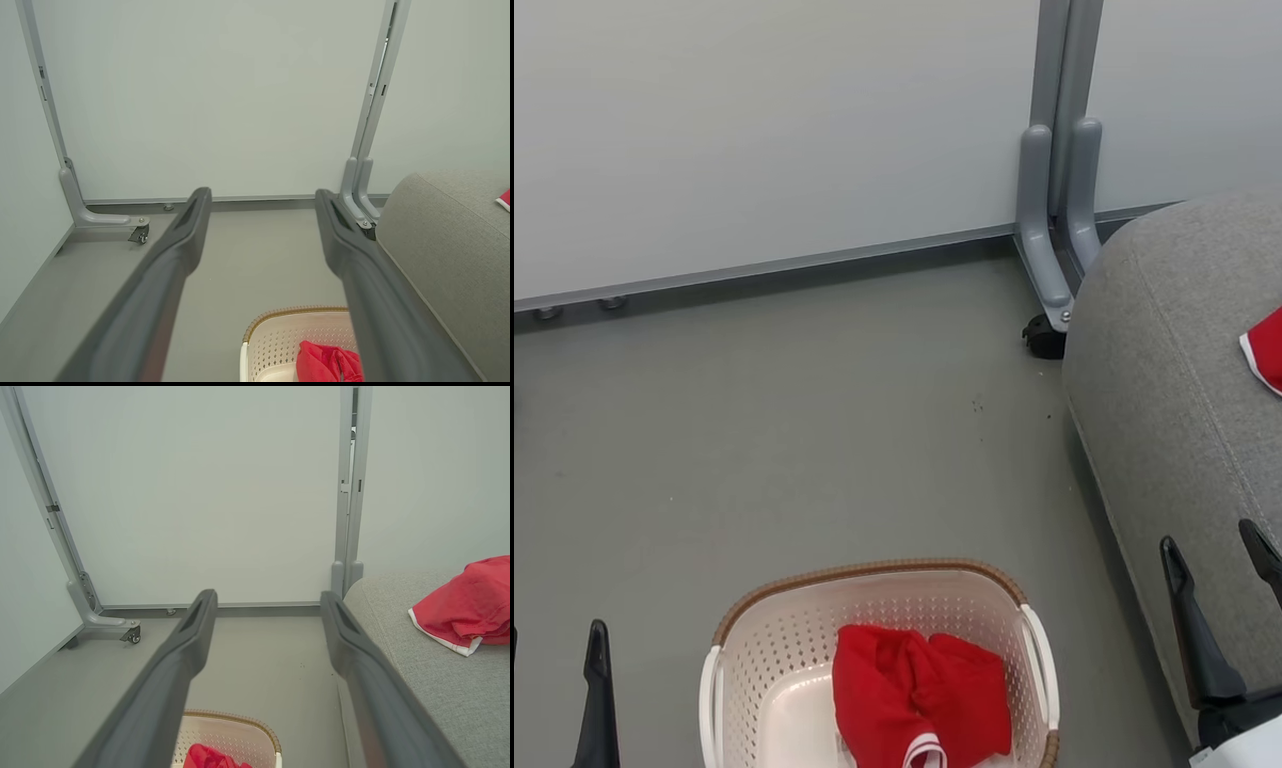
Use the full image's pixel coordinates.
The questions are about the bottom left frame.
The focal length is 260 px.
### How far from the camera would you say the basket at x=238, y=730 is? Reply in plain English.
Estimated at 0.489 meters.

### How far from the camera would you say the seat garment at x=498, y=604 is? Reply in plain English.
Estimated at 0.279 meters.

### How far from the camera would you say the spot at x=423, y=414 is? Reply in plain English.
Estimated at 0.687 meters.

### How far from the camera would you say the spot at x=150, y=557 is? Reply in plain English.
Estimated at 0.972 meters.

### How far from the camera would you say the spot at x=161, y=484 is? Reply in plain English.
Estimated at 0.853 meters.

